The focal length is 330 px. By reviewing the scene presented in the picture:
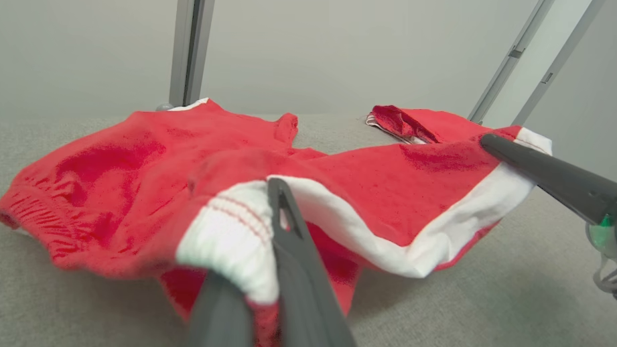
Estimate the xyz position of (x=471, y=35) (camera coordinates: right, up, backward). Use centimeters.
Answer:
(48.3, 40.9, -100.9)

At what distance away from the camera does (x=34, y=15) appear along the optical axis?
43.8 centimetres

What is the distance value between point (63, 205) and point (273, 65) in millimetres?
619

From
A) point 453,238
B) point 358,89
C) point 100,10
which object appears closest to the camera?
point 453,238

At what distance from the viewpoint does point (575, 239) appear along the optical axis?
1.249 ft

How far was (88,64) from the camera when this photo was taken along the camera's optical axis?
517mm

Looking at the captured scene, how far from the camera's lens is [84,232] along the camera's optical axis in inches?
5.84

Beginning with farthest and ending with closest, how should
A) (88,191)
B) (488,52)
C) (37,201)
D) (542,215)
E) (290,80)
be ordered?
(488,52) → (290,80) → (542,215) → (88,191) → (37,201)

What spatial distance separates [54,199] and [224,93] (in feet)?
1.87

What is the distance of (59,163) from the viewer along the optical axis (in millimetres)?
172

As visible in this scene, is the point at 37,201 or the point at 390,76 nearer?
the point at 37,201

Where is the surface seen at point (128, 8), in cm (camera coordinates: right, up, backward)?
(-29.6, 27.4, -50.4)

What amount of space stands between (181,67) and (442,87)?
83.5cm

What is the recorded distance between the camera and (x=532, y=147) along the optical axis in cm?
25.4

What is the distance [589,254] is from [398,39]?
2.196 ft

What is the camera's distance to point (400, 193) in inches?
9.06

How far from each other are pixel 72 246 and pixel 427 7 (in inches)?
37.03

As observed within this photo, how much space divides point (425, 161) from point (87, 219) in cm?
22.6

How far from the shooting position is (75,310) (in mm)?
150

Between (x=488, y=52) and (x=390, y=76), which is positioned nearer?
(x=390, y=76)

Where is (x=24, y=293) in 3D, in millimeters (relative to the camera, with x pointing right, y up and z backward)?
(-141, -61, -147)

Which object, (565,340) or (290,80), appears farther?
(290,80)

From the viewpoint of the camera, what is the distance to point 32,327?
5.40 inches
